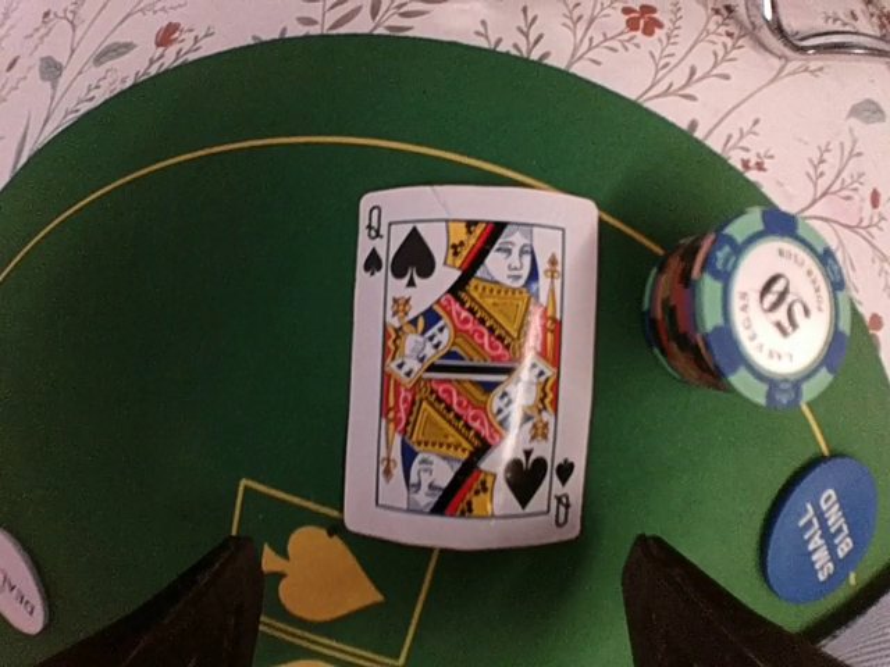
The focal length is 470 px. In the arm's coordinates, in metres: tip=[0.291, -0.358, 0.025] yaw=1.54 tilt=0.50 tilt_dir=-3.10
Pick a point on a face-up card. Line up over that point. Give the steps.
Face-up card: at (470, 392)
Going straight down, the gripper lands at: (444, 550)
Error right in the image: about 0.006 m
Error up in the image: about 0.038 m
Image right, in the arm's axes = (cos(yaw), sin(yaw)) = (cos(1.54), sin(1.54)) = (0.031, 1.000)
Image up, in the arm's axes = (-sin(yaw), cos(yaw)) = (-1.000, 0.031)
Move = error right * image right + error up * image up = 0.006 * (0.031, 1.000) + 0.038 * (-1.000, 0.031) = (-0.038, 0.007) m
Target = tip + move = (0.291, -0.358) + (-0.038, 0.007) = (0.253, -0.351) m
Distance to move = sqrt((-0.038)^2 + 0.007^2) = 0.039 m
Lined up before moving (within 0.02 m)? 0.039 >= 0.02, so no
